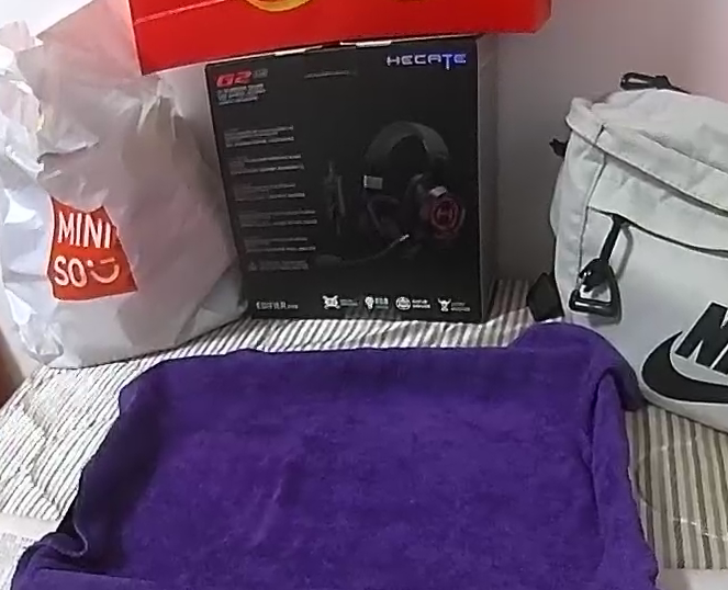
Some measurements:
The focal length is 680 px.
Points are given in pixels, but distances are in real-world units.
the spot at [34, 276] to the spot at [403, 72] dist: 34.9 cm
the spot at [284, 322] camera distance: 60.0 cm
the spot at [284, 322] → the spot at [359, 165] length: 16.3 cm
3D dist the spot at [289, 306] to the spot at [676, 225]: 33.5 cm
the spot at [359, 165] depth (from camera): 51.3 cm
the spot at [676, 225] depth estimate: 38.3 cm
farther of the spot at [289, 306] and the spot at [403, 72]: the spot at [289, 306]
